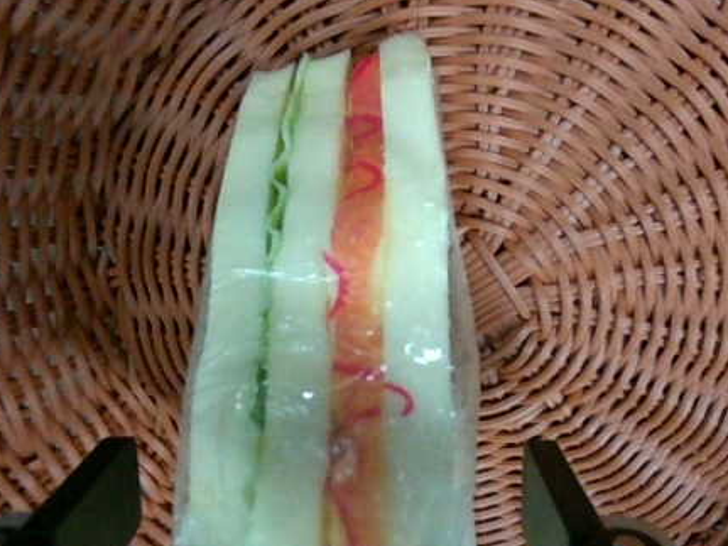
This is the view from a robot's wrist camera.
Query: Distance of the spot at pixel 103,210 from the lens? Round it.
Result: Close to 8in.
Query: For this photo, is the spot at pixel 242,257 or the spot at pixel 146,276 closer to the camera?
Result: Should be the spot at pixel 242,257.
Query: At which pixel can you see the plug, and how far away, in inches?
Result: I can't see the plug here.
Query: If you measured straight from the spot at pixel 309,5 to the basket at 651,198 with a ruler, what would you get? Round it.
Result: I get 4in.
